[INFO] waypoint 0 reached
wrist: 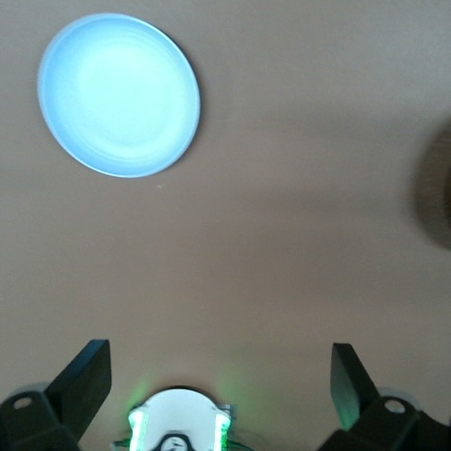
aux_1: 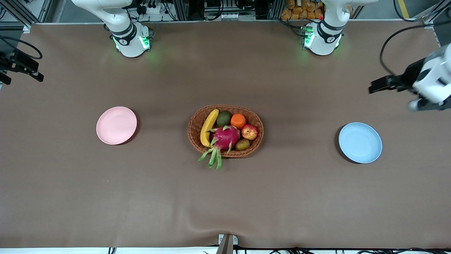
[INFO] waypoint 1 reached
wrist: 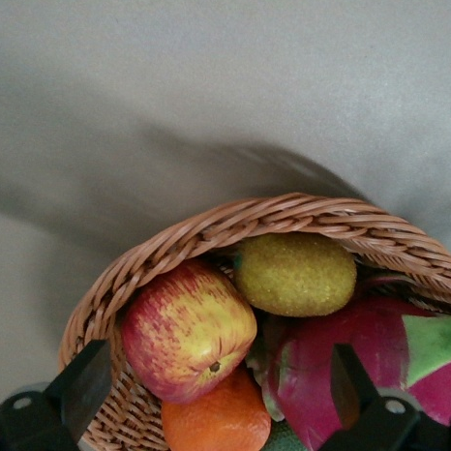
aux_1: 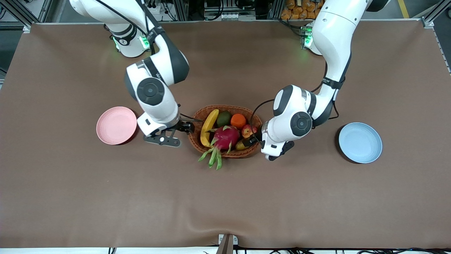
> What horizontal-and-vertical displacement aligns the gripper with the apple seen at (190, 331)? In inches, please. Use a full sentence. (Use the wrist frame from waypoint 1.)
The gripper is lined up with the apple seen at (190, 331) once it moves 0.6 inches to the left and 0.4 inches up.
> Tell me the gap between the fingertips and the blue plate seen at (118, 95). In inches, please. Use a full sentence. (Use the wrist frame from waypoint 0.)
The distance from the fingertips to the blue plate seen at (118, 95) is 16.9 inches.
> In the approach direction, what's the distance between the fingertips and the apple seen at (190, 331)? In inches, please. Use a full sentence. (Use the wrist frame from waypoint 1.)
The gripper's remaining advance to be level with the apple seen at (190, 331) is 0.5 inches.
